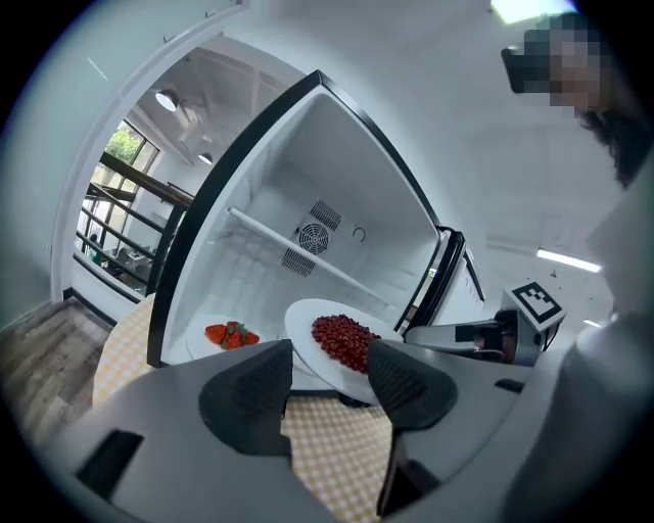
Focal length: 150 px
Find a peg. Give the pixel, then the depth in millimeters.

I can't tell, because I don't see any peg.

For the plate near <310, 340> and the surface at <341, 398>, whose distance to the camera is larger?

The surface at <341, 398>.

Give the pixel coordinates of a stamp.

I can't see the stamp here.

